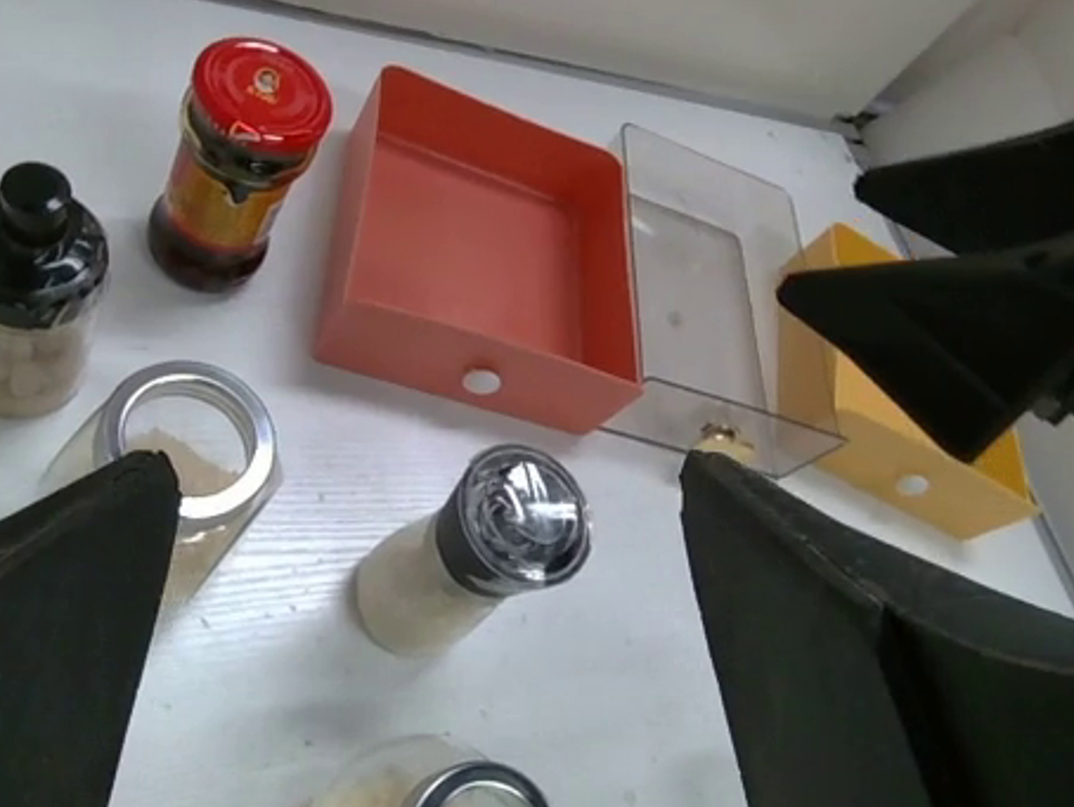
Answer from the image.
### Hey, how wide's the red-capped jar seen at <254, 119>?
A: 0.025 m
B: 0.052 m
B

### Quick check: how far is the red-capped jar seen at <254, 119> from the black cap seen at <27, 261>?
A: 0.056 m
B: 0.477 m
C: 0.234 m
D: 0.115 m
D

